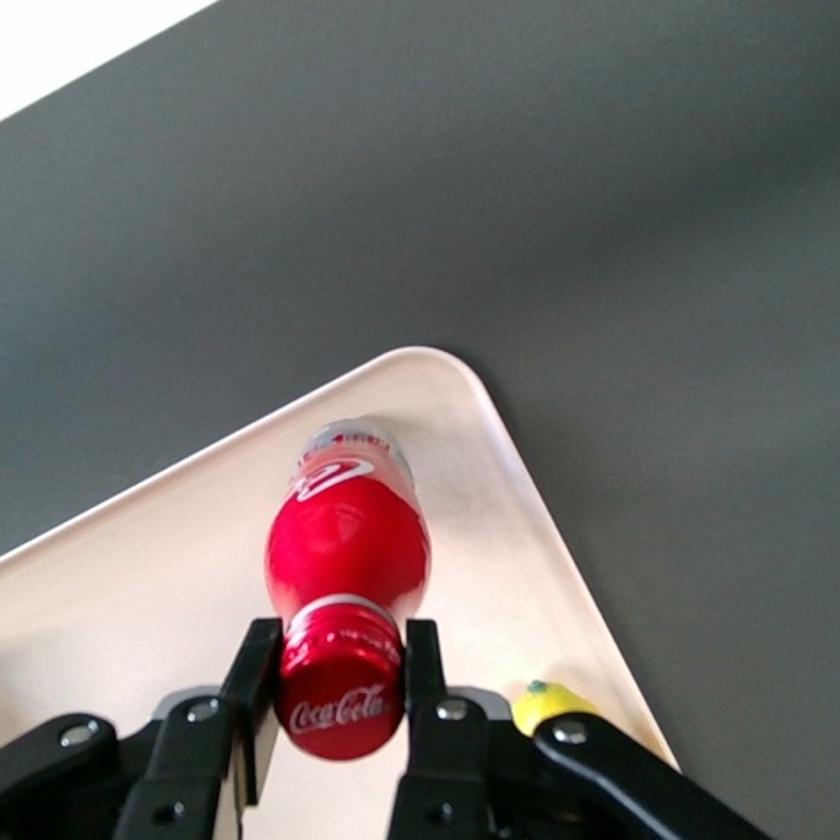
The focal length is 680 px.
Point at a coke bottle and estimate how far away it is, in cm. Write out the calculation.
Pixel: (347, 559)
Edge pixels: (266, 574), (417, 603)
Size in pixels = sqrt((417 - 266)**2 + (603 - 574)**2) = 154 px
True size ~ 3.8 cm
Distance = focal length * true size / size in pixels = 680 * 3.8 / 154 = 16.8 cm
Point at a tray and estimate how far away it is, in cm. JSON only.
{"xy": [124, 600], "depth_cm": 33.2}
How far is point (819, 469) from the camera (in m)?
0.303
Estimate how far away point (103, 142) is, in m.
0.332
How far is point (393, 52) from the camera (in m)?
0.319
